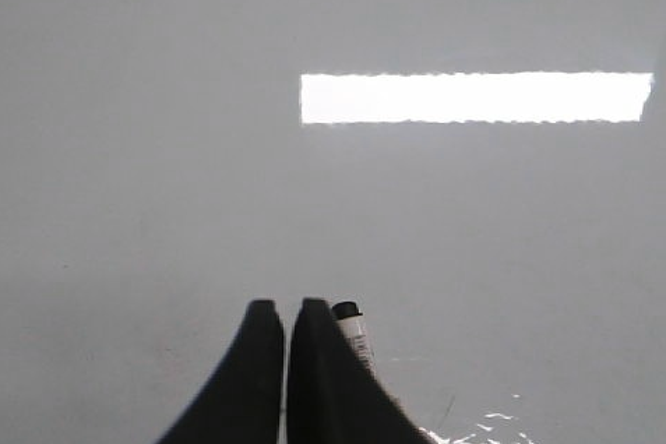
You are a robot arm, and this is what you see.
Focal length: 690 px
Question: What is the current distance between the fingertips and the board near (120,56), in centimeters? Answer in JSON.
Answer: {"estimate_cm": 30.1}

